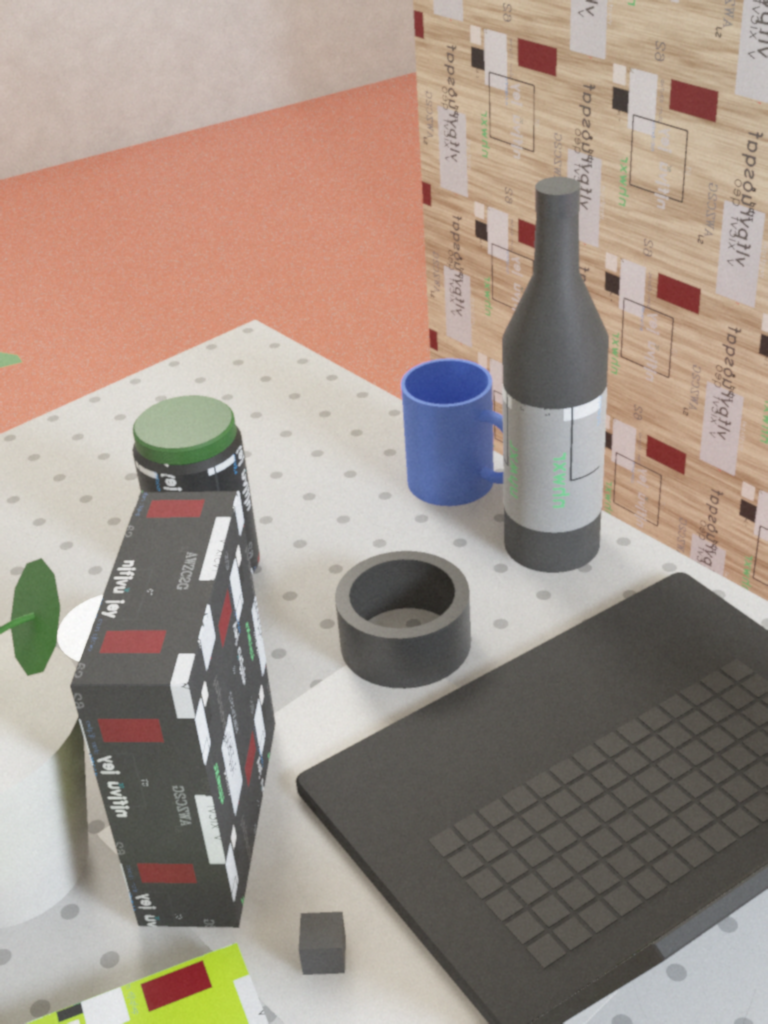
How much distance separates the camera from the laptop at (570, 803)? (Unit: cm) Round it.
82
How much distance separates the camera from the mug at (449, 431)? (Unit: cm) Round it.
106
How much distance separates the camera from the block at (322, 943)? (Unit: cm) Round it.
74
